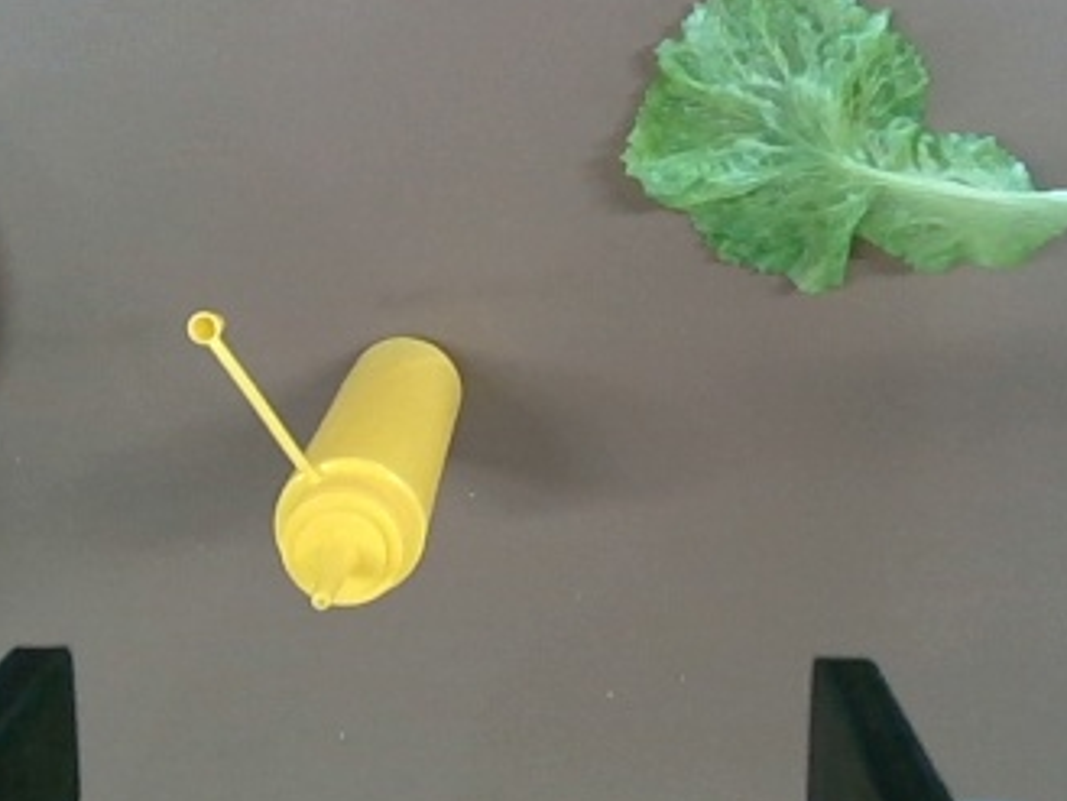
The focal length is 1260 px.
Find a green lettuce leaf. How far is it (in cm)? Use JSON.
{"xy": [776, 128], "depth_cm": 48.5}
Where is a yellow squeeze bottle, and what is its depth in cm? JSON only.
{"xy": [358, 497], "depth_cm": 38.0}
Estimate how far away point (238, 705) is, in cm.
56.1
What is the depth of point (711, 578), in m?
0.54
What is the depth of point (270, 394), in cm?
53.1
